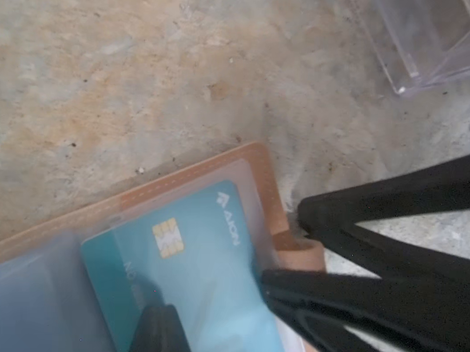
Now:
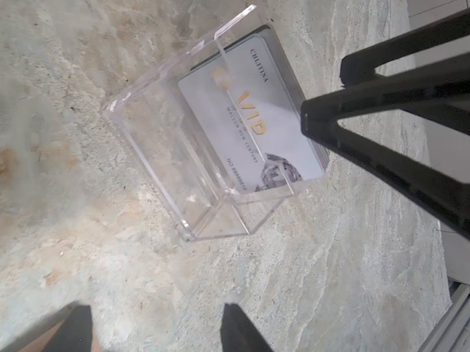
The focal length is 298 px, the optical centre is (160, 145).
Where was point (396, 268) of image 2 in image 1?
out of view
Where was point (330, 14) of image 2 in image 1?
out of view
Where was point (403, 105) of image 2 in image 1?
moved
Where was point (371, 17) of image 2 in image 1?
out of view
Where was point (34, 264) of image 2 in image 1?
[197, 64]
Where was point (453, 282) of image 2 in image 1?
out of view
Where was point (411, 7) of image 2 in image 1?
out of view
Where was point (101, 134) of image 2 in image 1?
out of view
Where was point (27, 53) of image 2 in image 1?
out of view
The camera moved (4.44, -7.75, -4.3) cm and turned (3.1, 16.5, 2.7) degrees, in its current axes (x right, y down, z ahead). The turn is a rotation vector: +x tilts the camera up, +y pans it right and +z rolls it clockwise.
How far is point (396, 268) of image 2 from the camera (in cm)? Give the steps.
Match in image 1: out of view, so can't triangulate
Depth by eye ≈ 36.0 cm
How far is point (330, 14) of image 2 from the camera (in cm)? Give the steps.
Match in image 1: out of view, so can't triangulate
Depth by eye ≈ 31.4 cm
